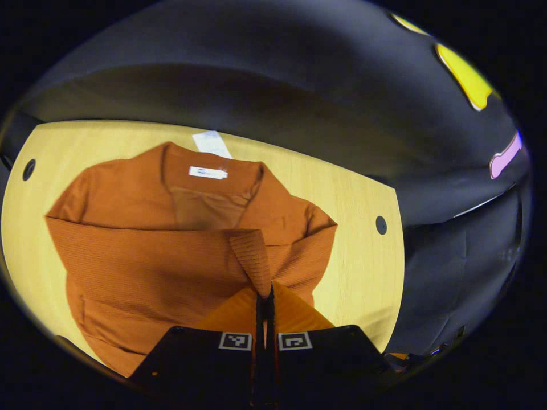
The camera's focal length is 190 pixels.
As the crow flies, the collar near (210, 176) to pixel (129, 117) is 20.2 centimeters.
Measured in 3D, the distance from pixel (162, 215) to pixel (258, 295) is 17.7 centimeters.
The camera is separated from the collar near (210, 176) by 25.5 centimeters.
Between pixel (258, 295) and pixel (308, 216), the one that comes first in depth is pixel (258, 295).
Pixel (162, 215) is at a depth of 21.0 centimeters.
